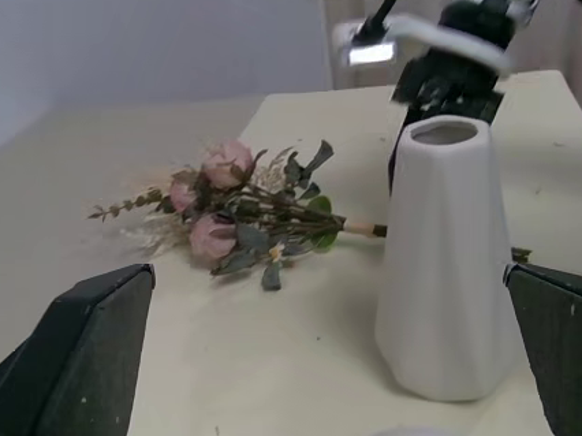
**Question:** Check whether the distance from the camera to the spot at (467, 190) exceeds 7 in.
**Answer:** yes

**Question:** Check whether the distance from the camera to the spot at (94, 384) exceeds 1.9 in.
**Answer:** yes

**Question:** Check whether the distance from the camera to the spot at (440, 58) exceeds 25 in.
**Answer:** no

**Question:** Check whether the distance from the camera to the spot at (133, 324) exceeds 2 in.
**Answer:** yes

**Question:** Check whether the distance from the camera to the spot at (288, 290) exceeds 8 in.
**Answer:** yes

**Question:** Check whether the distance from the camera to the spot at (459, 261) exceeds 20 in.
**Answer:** no

